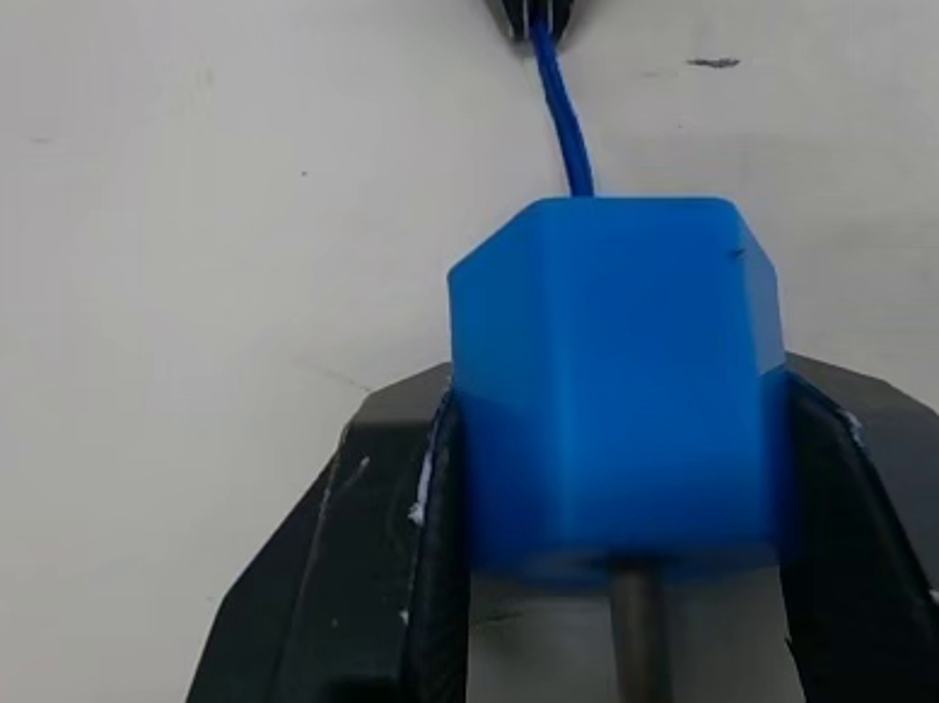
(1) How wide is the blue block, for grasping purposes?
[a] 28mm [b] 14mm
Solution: [a] 28mm
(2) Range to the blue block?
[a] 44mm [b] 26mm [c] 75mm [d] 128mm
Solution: [c] 75mm
